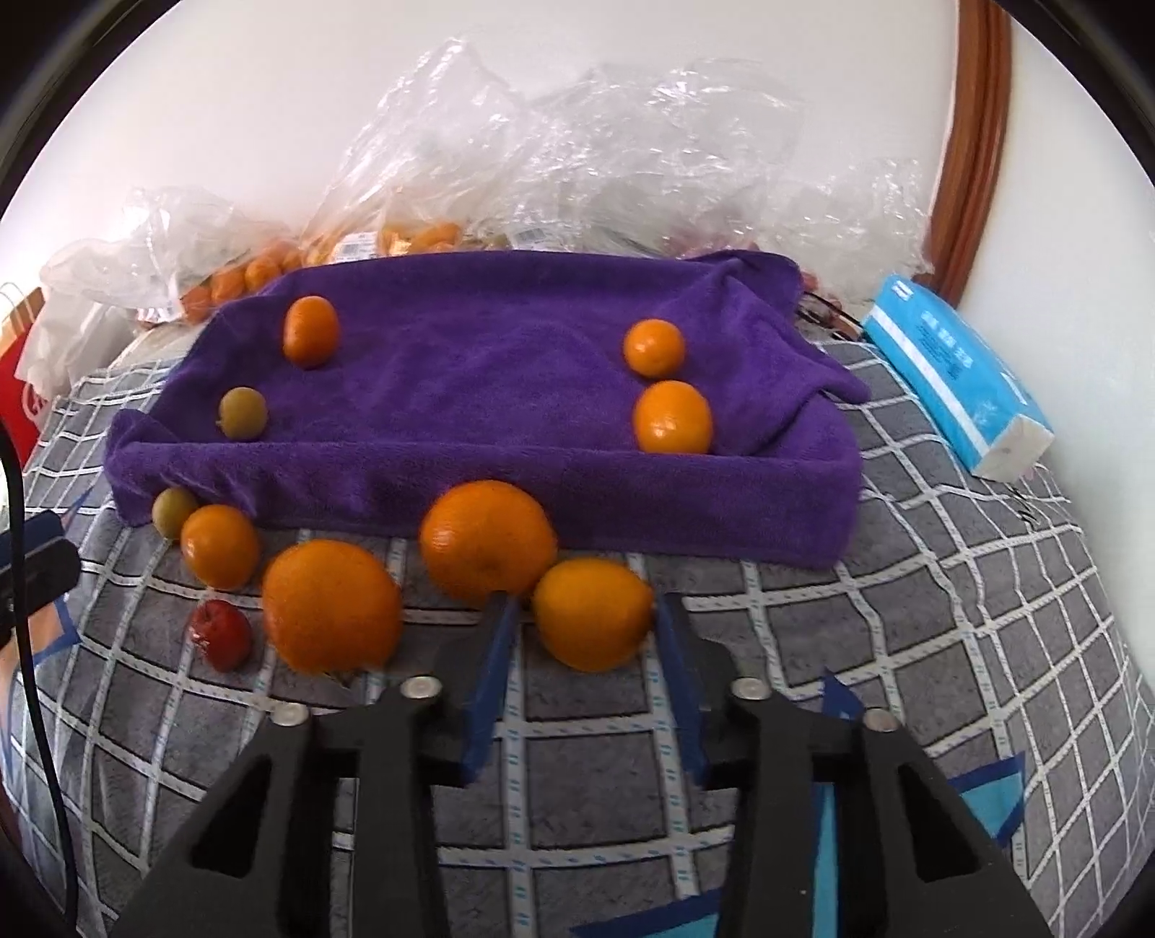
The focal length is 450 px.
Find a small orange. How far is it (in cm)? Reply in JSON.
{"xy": [671, 415], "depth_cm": 16.7}
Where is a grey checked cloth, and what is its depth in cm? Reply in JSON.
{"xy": [543, 835], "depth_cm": 8.9}
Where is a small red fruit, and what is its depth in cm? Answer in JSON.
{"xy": [218, 626], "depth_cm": 10.1}
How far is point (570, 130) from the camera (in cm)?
25.2
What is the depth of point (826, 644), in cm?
13.1
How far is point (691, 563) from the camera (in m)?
0.153
